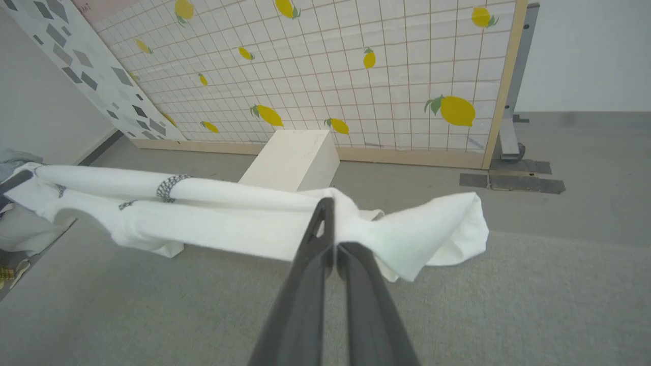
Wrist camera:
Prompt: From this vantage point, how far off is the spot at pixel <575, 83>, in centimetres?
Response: 64.7 centimetres.

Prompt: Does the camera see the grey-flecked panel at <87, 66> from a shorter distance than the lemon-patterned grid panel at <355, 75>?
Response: Nope.

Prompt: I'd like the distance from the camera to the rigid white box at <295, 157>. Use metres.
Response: 0.796 metres.

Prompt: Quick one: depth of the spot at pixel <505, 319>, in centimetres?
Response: 19.7 centimetres.

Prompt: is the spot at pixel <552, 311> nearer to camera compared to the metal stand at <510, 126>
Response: Yep.

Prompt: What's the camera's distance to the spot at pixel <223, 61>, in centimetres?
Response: 77.8 centimetres.

